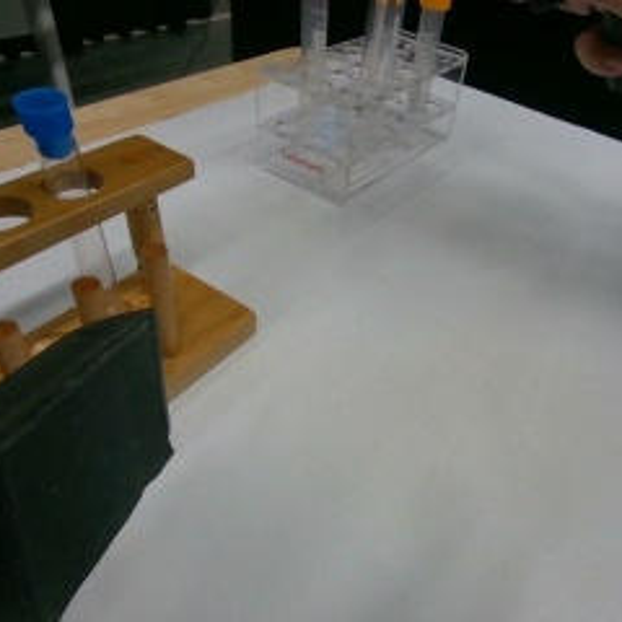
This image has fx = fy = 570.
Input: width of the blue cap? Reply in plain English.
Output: Something like 1.5 cm.
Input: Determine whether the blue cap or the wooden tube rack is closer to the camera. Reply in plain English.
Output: Should be the blue cap.
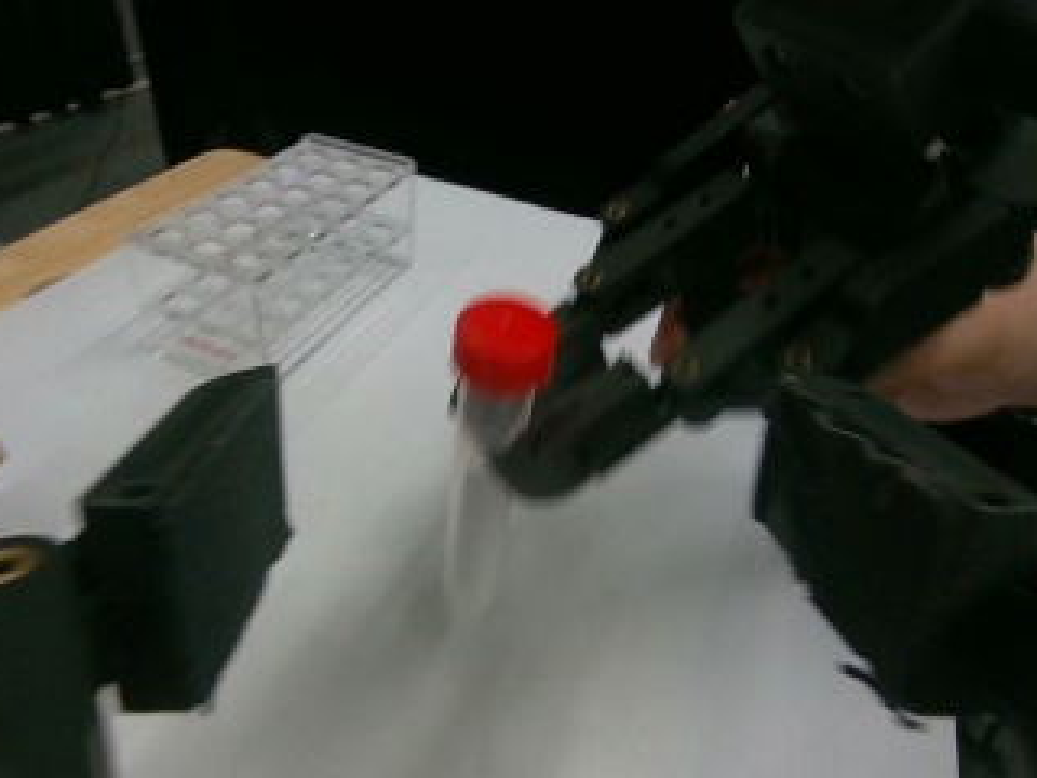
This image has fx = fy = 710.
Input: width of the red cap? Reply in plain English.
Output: Something like 2.0 cm.
